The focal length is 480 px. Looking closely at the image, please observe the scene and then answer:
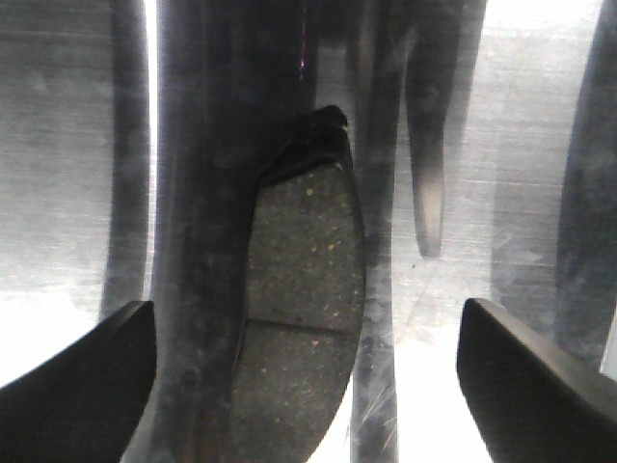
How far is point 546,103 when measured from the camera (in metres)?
0.140

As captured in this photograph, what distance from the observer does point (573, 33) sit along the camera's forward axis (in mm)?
135

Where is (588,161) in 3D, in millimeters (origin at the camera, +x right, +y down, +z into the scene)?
(84, -16, 145)

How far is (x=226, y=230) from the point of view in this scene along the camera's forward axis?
0.153 metres

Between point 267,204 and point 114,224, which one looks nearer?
point 267,204

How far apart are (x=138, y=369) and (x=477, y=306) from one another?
0.249 feet

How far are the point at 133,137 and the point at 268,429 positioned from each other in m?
0.098

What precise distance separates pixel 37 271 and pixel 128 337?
0.260 feet

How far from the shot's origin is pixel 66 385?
0.076 metres

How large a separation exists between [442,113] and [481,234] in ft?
0.135

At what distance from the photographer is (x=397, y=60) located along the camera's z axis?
0.451 feet

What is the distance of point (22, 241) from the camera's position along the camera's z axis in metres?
0.154

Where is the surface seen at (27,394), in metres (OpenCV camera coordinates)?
(-0.043, 0.027, 0.073)

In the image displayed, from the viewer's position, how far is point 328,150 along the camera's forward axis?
5.04 inches

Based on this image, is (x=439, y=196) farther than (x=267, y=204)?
Yes

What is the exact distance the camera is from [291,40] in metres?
0.136

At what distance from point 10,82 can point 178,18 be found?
54 millimetres

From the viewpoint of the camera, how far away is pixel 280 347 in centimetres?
13.8

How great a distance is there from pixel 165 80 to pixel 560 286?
0.140m

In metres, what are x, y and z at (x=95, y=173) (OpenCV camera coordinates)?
(-0.066, -0.013, 0.148)
